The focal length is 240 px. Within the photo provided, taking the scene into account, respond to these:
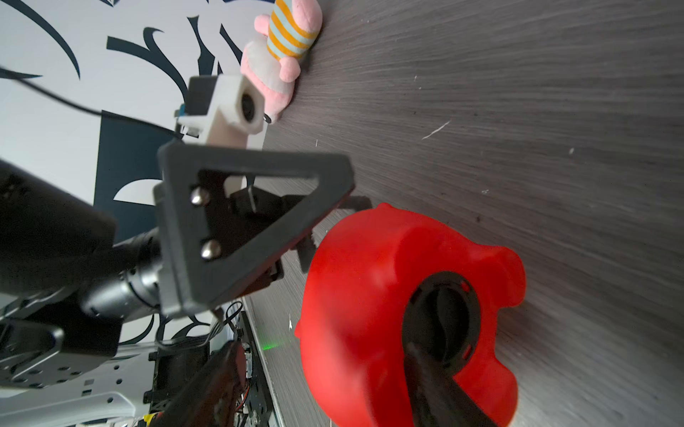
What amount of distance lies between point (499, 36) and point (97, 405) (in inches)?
20.72

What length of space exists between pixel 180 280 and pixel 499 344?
0.554 ft

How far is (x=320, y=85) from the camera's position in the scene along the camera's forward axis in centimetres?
36.9

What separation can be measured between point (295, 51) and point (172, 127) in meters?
0.321

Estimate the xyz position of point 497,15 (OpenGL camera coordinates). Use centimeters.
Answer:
(11.1, 12.5, -16.1)

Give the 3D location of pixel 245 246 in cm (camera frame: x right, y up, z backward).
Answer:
(-3.7, -1.2, -10.0)

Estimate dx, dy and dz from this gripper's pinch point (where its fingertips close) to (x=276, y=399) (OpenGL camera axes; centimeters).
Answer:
(-8.5, -20.4, -26.0)

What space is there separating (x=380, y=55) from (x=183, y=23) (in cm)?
42.5

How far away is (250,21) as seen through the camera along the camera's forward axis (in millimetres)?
492

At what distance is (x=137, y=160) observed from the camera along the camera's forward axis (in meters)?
0.499

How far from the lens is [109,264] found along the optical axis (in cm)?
14.3

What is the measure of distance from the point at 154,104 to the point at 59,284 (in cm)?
48.3

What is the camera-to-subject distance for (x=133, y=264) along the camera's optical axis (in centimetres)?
15.3

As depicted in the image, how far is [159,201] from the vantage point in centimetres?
10.2

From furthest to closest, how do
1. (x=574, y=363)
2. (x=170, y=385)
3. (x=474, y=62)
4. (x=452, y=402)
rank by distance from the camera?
(x=170, y=385) > (x=474, y=62) > (x=574, y=363) > (x=452, y=402)

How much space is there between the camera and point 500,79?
15.5 cm

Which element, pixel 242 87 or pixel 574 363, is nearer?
pixel 574 363

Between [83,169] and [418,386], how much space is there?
0.652 meters

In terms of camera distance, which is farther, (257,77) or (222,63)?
(222,63)

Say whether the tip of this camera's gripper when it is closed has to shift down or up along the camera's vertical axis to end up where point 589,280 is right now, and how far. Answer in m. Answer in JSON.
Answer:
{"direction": "up", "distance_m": 0.022}

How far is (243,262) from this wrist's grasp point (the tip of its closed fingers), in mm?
50

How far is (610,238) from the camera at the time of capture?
0.355 ft

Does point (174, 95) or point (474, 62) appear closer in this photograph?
point (474, 62)

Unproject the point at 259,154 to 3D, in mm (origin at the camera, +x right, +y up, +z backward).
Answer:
(-34, 26, -108)

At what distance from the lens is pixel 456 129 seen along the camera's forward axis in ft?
0.578

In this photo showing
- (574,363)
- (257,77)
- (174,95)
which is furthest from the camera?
(174,95)

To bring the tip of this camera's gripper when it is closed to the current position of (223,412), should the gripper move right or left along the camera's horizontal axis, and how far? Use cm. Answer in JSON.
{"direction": "left", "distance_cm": 3.8}
